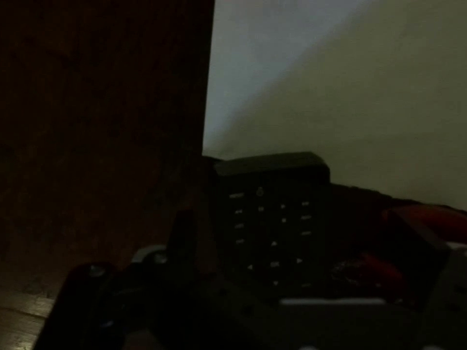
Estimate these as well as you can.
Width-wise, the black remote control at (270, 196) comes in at 5.5 cm.
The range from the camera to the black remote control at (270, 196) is 16.3 cm.
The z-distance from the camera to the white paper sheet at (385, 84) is 17.0 cm.
